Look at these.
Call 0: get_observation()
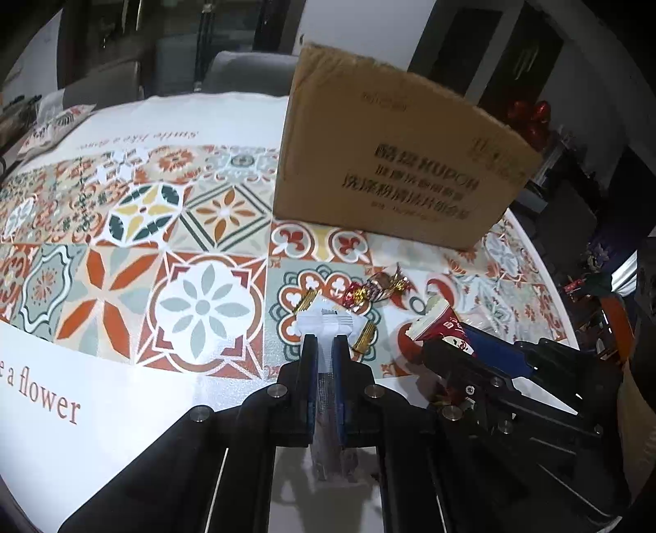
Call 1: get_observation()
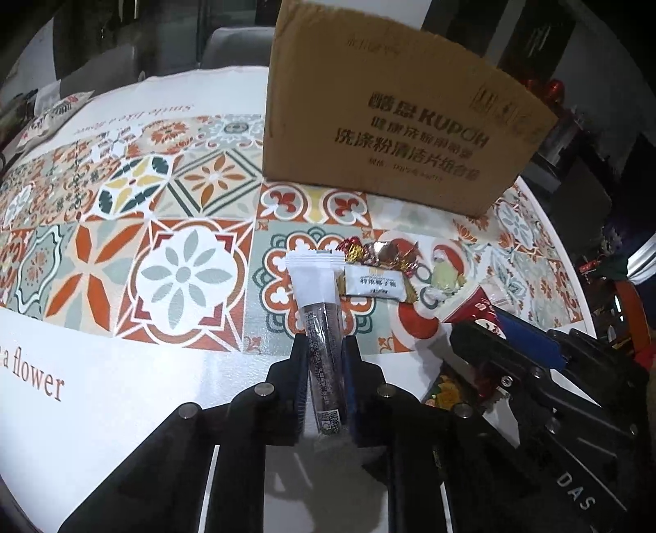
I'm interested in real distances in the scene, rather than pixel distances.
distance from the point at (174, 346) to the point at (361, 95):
19.4 cm
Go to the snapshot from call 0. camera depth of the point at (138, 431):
10.2 cm
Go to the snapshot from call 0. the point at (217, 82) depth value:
43.7 cm
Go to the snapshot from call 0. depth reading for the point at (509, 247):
32.2 cm
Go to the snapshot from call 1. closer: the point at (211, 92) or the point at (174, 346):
The point at (174, 346)
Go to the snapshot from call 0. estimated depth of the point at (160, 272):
16.8 cm
